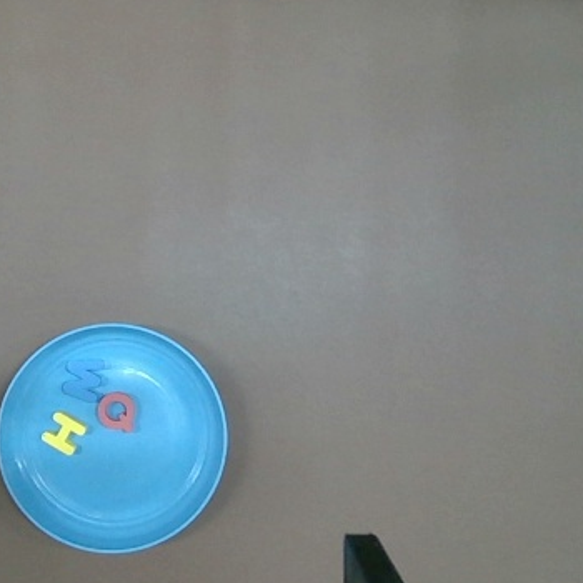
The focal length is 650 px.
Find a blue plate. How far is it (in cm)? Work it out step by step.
Position in the image: (112, 415)
Edges: (112, 325), (112, 552)
Size in pixels = 552 - 325 = 227 px
Physical size ≈ 19.5 cm
Depth = focal length × physical size / size in pixels = 650 × 19.5 / 227 = 55.8 cm
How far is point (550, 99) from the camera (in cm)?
59.0
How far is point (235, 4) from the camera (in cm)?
58.5
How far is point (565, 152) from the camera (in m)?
0.589
